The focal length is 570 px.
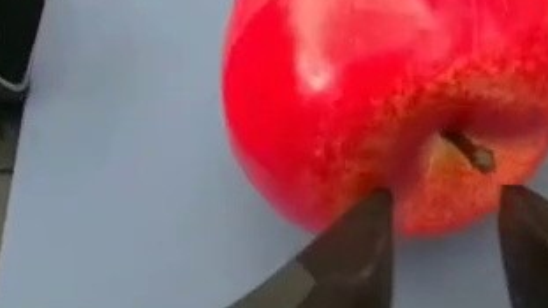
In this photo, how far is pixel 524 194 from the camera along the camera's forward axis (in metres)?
0.095

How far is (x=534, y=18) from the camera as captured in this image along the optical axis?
100 mm

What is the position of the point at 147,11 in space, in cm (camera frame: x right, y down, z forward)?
(-4.2, -4.8, 20.1)

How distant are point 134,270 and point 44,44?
0.085 meters

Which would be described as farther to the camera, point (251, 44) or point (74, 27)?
point (74, 27)

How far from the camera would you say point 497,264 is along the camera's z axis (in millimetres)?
146

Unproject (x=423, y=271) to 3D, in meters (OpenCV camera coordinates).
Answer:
(0.040, 0.032, 0.150)

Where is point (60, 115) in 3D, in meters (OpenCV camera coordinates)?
(-0.064, -0.013, 0.192)

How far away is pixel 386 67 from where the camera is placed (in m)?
0.097

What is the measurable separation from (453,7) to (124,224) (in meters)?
0.116

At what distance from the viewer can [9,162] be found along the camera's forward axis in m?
0.191

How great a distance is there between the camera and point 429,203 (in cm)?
11.6

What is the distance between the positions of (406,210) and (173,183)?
81 millimetres

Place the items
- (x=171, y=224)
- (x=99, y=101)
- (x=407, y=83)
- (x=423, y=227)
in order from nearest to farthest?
(x=407, y=83) < (x=423, y=227) < (x=171, y=224) < (x=99, y=101)

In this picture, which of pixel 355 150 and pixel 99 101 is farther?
pixel 99 101

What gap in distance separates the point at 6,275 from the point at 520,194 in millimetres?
143

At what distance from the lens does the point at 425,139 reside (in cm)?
10.5

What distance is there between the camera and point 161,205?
174mm

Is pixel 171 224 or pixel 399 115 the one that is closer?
pixel 399 115

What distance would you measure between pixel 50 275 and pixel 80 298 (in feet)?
0.038

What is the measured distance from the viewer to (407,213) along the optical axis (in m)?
0.117

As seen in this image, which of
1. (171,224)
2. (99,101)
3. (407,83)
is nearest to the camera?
(407,83)

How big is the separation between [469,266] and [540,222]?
0.070 m
